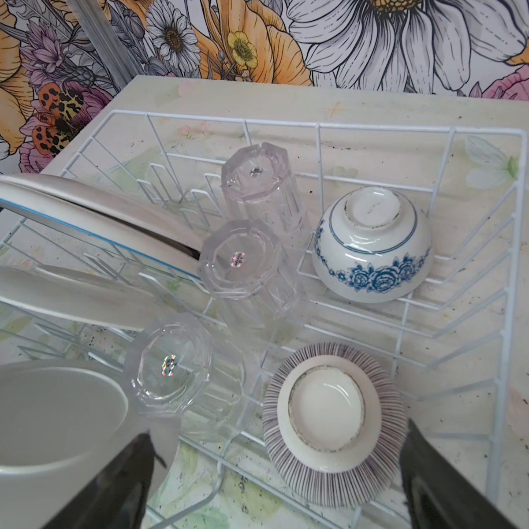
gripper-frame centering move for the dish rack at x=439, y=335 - right 5.9in and down 3.0in
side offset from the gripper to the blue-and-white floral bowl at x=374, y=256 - right 3.3in
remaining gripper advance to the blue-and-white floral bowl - 6.6in
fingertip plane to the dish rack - 6.2in
